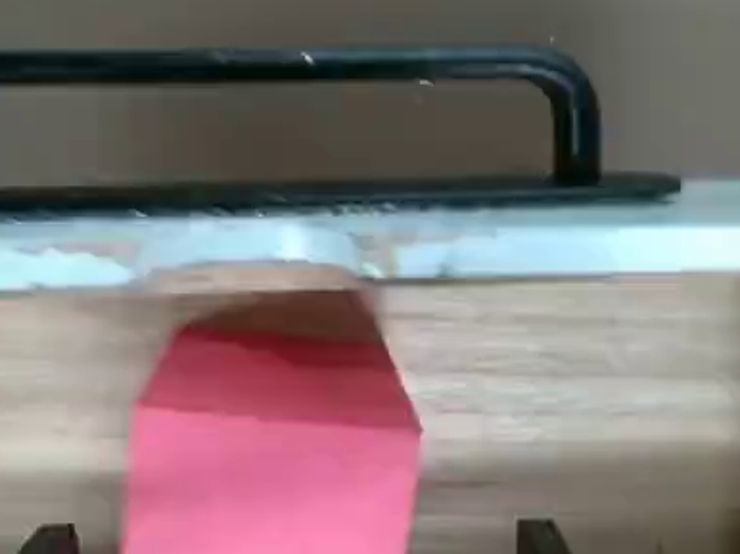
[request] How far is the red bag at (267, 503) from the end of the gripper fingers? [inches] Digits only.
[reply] 0.6
